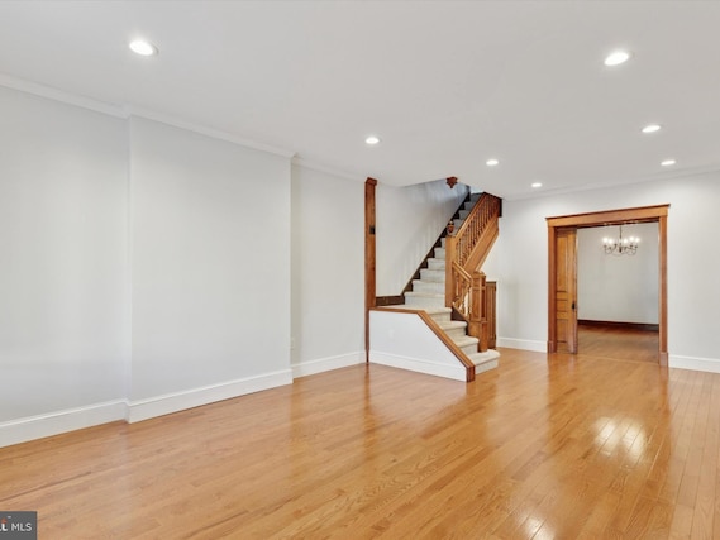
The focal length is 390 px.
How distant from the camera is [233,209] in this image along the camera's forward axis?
410cm

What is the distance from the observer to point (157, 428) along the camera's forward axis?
3263 mm

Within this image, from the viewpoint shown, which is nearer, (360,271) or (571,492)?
(571,492)

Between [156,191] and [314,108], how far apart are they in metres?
1.63

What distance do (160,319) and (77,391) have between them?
831mm

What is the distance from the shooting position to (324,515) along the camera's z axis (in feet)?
6.81

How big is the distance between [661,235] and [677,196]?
57cm

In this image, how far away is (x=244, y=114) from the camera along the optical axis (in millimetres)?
3533

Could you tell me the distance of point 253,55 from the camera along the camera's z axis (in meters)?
2.56

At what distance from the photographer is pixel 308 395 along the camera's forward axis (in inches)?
164

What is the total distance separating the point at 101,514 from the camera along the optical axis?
6.79ft

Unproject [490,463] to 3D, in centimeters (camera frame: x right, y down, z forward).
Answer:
(88, 131, 266)

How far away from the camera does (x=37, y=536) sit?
1887mm

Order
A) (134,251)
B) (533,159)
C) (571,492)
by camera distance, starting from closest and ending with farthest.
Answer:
(571,492), (134,251), (533,159)

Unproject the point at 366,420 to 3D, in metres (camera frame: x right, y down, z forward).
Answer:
(0.05, 1.33, 3.46)

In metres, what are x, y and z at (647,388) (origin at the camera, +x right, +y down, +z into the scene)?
(3.25, 1.35, 4.48)

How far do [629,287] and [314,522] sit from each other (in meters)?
10.3

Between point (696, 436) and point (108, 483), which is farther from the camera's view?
point (696, 436)

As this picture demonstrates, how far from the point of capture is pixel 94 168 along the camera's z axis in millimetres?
3317

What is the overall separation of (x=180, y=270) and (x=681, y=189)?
6.54 meters

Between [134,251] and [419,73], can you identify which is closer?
[419,73]

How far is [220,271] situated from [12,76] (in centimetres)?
218

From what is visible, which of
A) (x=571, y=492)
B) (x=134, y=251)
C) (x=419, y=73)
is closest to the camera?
(x=571, y=492)
